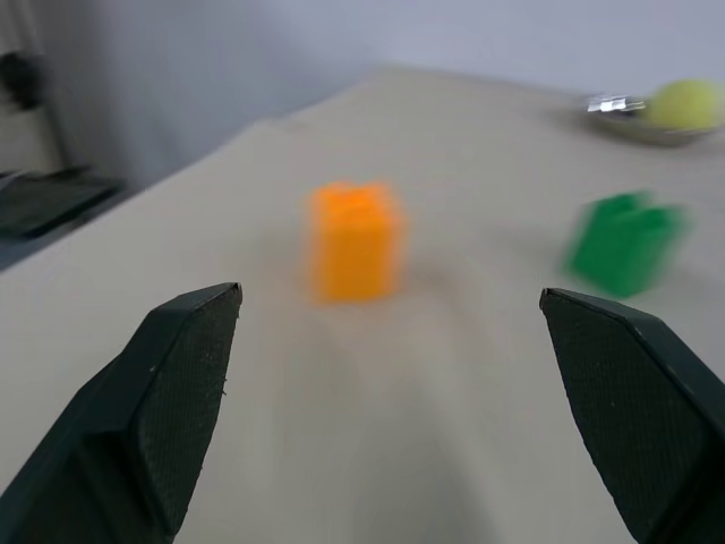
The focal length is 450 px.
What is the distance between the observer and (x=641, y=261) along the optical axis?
0.719ft

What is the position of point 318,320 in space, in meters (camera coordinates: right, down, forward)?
(-0.019, 0.020, 0.198)

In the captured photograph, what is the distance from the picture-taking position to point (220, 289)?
94 mm

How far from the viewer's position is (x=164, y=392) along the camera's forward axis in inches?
2.55

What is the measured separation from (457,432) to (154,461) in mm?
111

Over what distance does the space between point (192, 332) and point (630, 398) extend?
72 millimetres

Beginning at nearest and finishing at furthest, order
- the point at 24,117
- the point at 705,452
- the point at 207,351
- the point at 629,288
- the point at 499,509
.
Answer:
the point at 705,452 < the point at 207,351 < the point at 499,509 < the point at 629,288 < the point at 24,117

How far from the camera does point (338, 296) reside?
212 millimetres

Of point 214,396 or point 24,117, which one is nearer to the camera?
point 214,396

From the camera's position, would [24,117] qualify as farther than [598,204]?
Yes

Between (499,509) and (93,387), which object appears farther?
(499,509)

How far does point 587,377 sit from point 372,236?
0.130m

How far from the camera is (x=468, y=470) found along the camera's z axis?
0.454ft

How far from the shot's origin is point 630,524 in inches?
2.72

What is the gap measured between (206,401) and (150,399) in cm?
2.0

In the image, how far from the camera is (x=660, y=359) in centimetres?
6.7

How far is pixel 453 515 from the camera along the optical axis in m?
0.127

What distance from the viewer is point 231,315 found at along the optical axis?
0.097 m

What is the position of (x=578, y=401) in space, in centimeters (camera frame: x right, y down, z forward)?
(4.2, 2.5, 8.6)

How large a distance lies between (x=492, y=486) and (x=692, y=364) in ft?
0.278

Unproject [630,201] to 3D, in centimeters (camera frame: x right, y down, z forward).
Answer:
(14.1, -3.8, 23.2)

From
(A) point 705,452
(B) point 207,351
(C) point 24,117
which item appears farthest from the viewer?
(C) point 24,117
